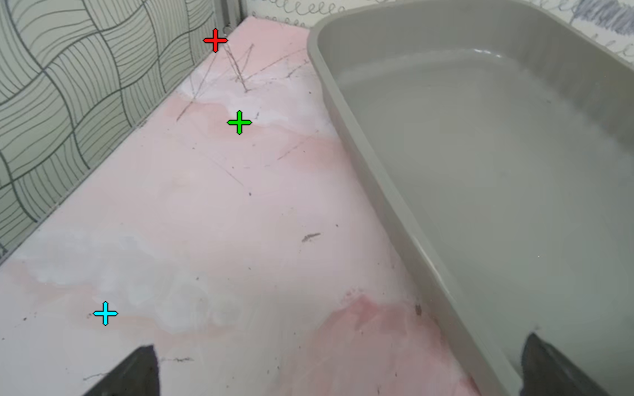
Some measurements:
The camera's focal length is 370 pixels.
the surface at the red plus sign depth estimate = 488 mm
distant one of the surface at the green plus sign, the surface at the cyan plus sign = the surface at the green plus sign
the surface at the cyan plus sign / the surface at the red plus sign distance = 362 mm
